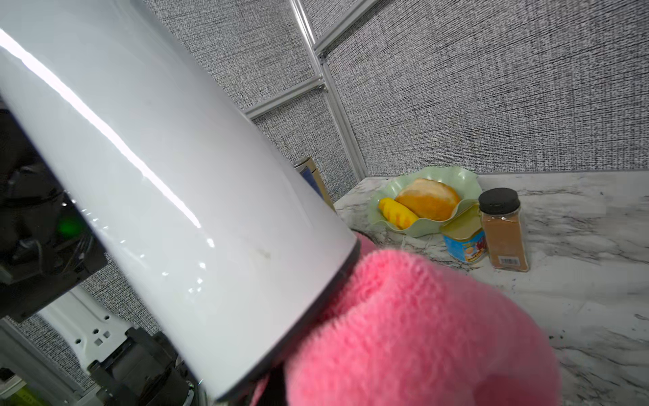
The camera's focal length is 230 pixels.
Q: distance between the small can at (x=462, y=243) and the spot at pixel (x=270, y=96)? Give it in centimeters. Close to 65.8 centimeters.
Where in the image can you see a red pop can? I can't answer that: there isn't a red pop can in the photo.
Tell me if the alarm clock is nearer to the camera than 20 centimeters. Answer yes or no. I can't spot any alarm clock.
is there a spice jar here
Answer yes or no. Yes
